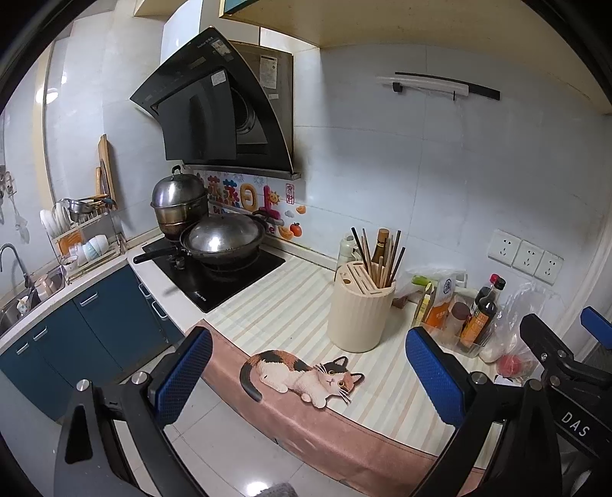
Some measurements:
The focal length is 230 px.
Query: Please check if the cream ribbed utensil holder near column 360, row 306's width goes beyond 31 centimetres. Reply YES or NO.
Result: NO.
Query: For this image, determine the depth of the cream ribbed utensil holder near column 360, row 306. Answer in centimeters. Roughly is fine. Spell it out.
Result: Fifty centimetres.
Query: Distance of the black cooktop near column 207, row 289 from the lens? Answer in centimeters. Roughly is fine. Spell it out.
Result: Seventy-eight centimetres.
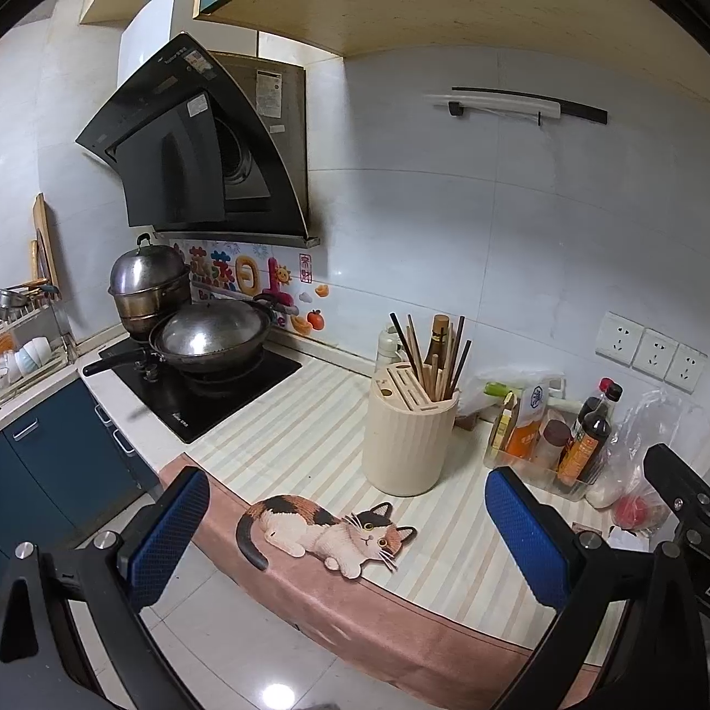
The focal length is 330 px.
Query: For this image, determine the depth of the cream ribbed utensil holder near column 408, row 430. Answer in centimeters. Roughly is fine. Spell it out.
Result: Forty-nine centimetres.
Query: Distance of the black cooktop near column 189, row 405 from the lens? Answer in centimeters. Roughly is fine. Spell it out.
Result: Seventy-eight centimetres.
